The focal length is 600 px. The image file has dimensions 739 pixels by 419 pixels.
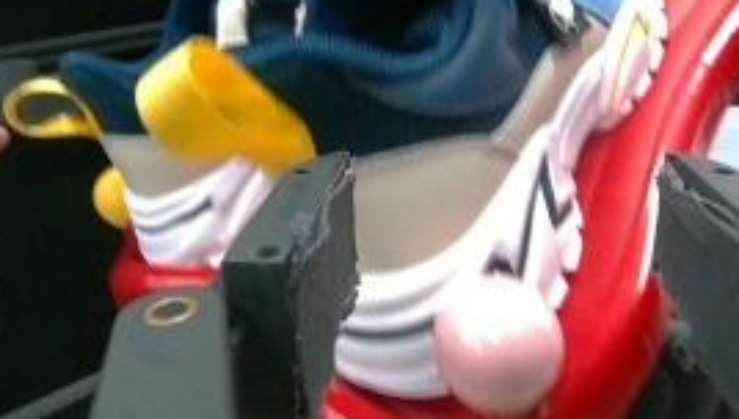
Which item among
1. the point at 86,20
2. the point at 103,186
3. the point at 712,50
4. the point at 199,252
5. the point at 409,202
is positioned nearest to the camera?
the point at 409,202

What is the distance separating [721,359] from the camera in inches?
3.11

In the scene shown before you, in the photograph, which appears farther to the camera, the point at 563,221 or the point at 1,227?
the point at 1,227

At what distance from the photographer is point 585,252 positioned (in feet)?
0.56

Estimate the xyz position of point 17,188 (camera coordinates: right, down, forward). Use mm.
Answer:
(-612, -40, 1149)

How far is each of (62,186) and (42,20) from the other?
11.69 inches

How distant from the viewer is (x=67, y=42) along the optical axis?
43.36 inches

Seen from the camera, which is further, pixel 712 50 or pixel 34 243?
pixel 34 243

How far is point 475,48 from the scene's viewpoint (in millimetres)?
158

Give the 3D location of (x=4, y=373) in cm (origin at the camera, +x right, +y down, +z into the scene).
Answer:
(-65.6, 29.4, 121.7)

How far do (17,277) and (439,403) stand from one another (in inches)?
47.65

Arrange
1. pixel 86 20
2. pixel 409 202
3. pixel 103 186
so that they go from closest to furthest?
pixel 409 202 → pixel 103 186 → pixel 86 20

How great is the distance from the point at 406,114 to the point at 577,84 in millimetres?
58

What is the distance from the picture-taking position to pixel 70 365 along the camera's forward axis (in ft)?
4.17

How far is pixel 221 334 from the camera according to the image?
67 millimetres

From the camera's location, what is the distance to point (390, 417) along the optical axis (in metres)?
0.16

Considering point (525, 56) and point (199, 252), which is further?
point (199, 252)

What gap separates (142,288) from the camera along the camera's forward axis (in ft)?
0.93

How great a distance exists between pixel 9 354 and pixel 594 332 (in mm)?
1292

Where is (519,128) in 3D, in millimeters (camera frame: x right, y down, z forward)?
(43, -23, 166)

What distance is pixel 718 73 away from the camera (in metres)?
0.19

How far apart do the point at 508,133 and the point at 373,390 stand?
8.1 centimetres
